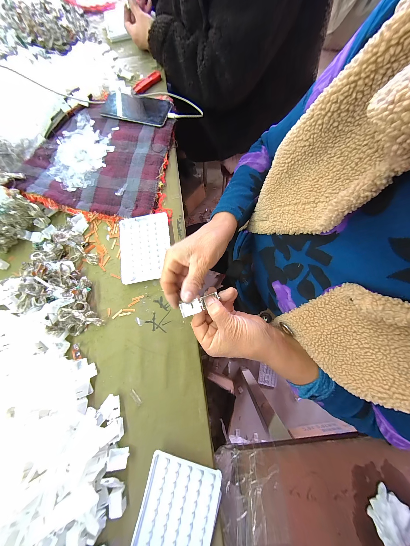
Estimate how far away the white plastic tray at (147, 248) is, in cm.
32.9
